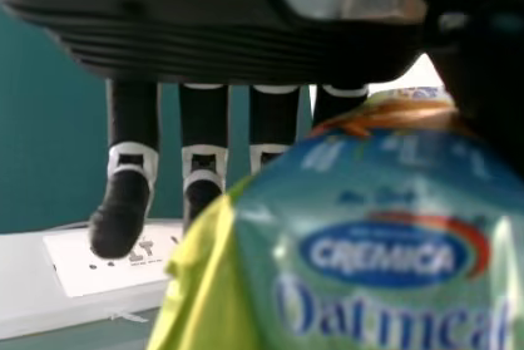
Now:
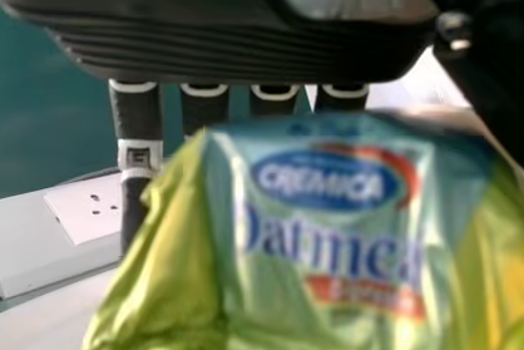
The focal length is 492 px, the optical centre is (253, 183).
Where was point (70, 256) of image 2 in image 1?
[65, 308]
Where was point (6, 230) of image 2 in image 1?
[4, 269]
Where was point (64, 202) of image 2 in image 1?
[61, 249]
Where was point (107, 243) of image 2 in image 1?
[102, 300]
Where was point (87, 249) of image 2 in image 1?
[82, 302]
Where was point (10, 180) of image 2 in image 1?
[14, 216]
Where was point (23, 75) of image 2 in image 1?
[43, 114]
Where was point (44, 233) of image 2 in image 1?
[40, 279]
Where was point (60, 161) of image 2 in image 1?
[65, 205]
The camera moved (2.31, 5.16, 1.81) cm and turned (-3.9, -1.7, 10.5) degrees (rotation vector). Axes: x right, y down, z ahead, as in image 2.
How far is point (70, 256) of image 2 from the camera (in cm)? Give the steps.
Same point in image 1: (65, 308)
Lens distortion: too large to triangulate
Depth by eye ≈ 44.0 cm
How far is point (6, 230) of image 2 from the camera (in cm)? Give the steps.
Same point in image 1: (4, 269)
Lens distortion: too large to triangulate
Depth by eye ≈ 44.4 cm
